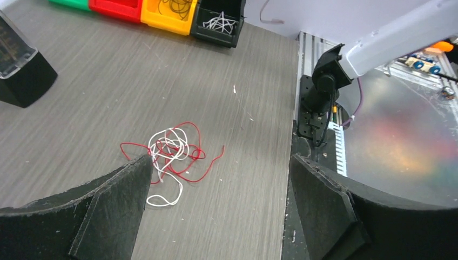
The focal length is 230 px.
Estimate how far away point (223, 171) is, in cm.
43.8
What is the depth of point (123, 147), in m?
0.419
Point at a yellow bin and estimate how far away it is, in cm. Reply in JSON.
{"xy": [169, 19], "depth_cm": 56.4}
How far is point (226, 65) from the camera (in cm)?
59.2
